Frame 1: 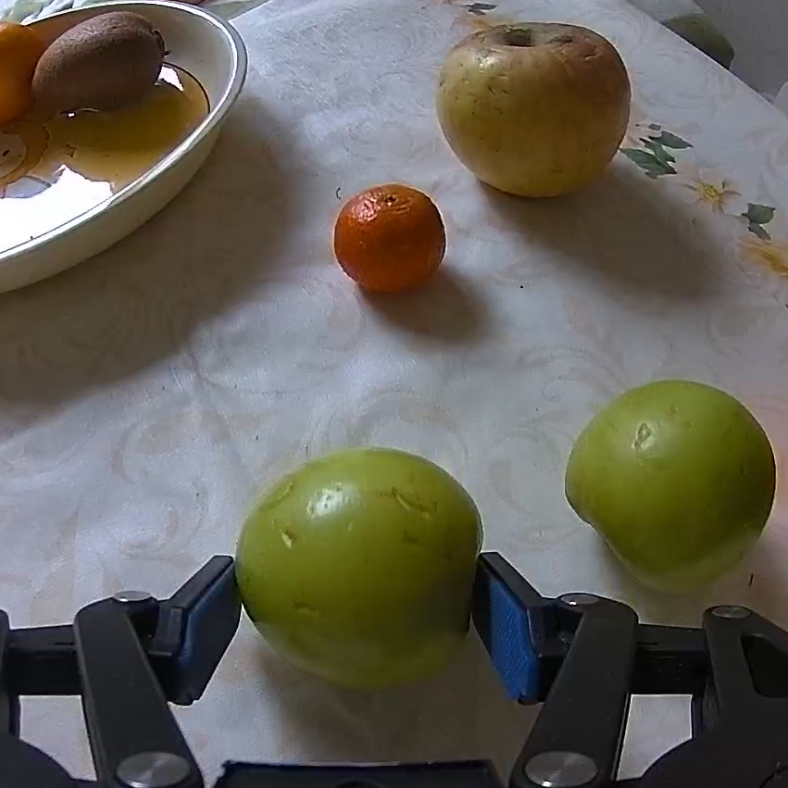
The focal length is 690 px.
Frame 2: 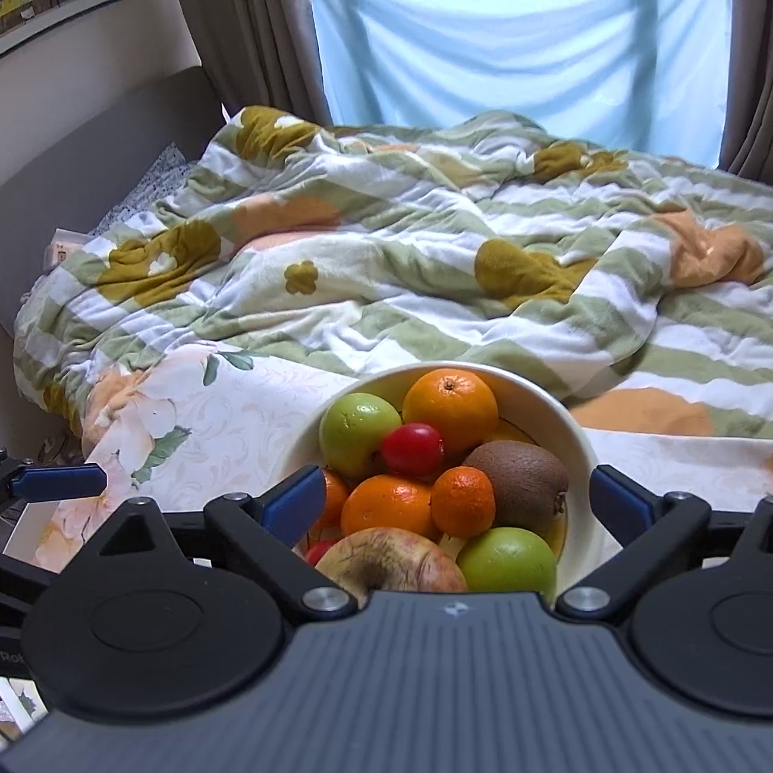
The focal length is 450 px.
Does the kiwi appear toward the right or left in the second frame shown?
right
